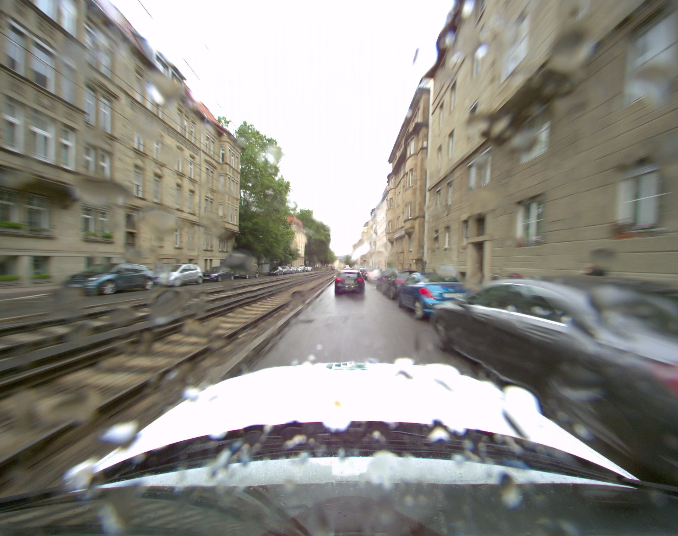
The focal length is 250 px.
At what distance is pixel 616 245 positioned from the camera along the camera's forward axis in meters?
6.37

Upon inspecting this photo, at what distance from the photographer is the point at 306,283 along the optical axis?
23262mm

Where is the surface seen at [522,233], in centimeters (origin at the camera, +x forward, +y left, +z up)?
(1030, -727, 131)

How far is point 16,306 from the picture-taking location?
9.00m

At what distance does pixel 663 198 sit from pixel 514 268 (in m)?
4.99

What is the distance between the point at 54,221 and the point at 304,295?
47.2 feet

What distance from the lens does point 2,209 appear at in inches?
566

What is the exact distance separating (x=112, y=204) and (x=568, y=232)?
24.7 m

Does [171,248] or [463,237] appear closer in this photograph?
[463,237]

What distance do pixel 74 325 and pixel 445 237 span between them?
60.3 feet

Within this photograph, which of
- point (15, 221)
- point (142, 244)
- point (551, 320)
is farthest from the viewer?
point (142, 244)

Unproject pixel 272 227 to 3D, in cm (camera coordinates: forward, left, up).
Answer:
(3771, 1051, 578)

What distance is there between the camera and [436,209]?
789 inches

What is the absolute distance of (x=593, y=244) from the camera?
6.96 metres

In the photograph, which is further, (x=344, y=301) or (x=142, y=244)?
(x=142, y=244)

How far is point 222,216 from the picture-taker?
102 feet

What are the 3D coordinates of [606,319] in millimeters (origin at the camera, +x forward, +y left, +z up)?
(2072, -2147, -428)

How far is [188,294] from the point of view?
39.8 ft

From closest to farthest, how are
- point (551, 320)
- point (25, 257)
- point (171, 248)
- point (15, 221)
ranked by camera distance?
point (551, 320) < point (25, 257) < point (15, 221) < point (171, 248)

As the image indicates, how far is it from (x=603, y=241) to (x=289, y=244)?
5062cm

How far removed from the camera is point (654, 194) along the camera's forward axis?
580cm

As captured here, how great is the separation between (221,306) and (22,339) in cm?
449

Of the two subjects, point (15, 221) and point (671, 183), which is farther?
point (15, 221)
